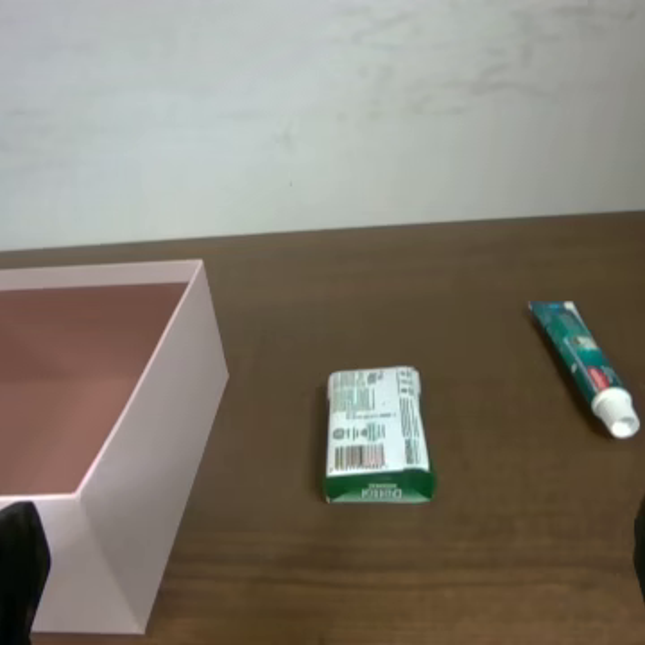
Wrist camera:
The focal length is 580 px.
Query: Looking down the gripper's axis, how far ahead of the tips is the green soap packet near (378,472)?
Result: The green soap packet near (378,472): 16.1 cm.
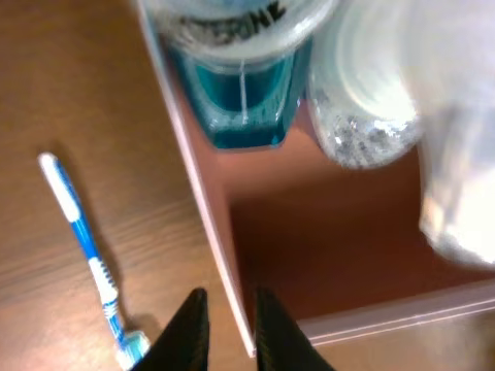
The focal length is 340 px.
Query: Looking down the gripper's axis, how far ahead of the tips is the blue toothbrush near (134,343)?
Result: The blue toothbrush near (134,343): 11.2 cm.
